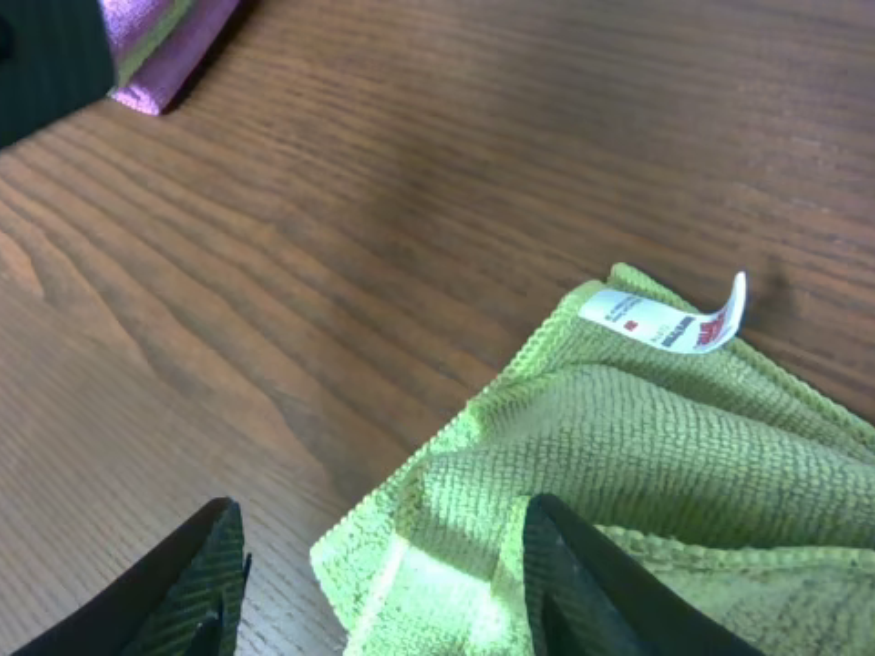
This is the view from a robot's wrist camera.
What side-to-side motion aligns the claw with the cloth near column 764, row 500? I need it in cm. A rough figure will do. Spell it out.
right by seven centimetres
